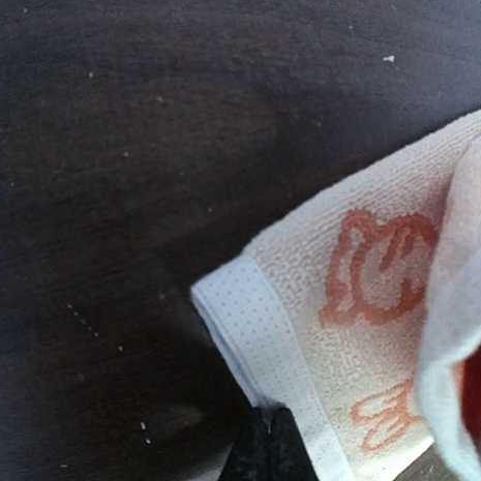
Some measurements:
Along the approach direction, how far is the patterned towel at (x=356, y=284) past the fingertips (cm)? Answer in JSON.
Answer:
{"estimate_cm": 2.1}
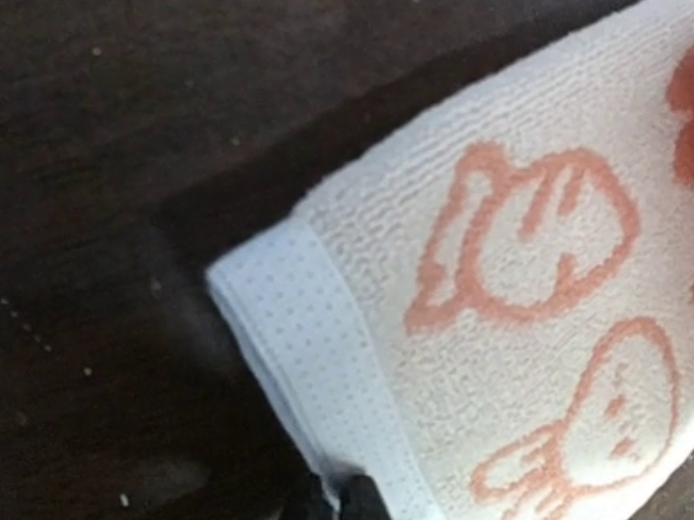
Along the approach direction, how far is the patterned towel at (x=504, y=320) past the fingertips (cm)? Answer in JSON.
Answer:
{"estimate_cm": 2.1}
